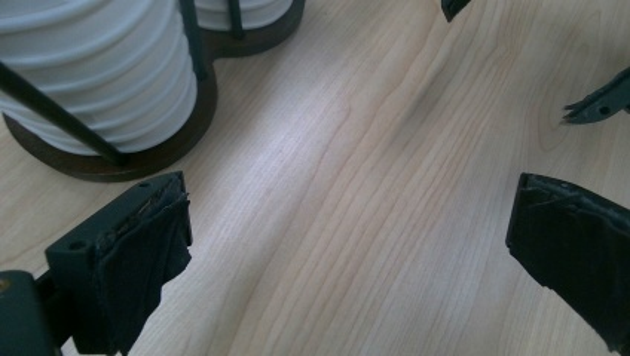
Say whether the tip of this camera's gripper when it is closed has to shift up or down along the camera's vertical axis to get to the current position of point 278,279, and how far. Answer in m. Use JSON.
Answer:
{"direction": "down", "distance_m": 0.045}

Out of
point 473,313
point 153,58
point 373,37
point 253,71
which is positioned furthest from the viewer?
point 373,37

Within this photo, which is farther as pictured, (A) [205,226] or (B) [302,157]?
(B) [302,157]

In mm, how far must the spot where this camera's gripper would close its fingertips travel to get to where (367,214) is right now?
76

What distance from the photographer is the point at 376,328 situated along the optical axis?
0.165 metres

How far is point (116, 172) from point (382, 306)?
0.152m

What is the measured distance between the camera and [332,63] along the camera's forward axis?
0.219 m

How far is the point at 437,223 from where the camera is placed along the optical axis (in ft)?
0.624

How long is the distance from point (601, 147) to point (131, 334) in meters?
0.302

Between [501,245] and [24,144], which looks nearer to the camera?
[24,144]

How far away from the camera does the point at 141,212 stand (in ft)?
0.230

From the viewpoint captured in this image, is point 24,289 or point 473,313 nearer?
point 24,289

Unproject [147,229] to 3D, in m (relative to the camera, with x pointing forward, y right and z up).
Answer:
(0.071, -0.037, -0.011)

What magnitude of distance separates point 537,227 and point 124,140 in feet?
0.533

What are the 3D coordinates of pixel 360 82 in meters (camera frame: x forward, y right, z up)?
(0.216, 0.030, 0.064)

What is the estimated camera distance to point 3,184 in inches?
6.29

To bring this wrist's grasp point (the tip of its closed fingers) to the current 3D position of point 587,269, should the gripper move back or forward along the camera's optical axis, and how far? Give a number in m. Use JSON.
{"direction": "back", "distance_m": 0.045}

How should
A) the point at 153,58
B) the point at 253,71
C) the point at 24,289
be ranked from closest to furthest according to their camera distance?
the point at 24,289, the point at 153,58, the point at 253,71

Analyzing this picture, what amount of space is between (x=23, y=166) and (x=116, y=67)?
99 mm

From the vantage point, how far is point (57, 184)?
0.537ft

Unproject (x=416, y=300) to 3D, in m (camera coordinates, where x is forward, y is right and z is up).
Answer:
(0.173, 0.055, -0.066)

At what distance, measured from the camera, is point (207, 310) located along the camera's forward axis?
15.5 centimetres

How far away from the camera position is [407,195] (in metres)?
0.194

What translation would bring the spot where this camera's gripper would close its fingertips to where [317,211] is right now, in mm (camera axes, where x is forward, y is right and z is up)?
(67, -8, -11)

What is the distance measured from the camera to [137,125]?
0.475 feet

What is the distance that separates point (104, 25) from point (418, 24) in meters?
0.216
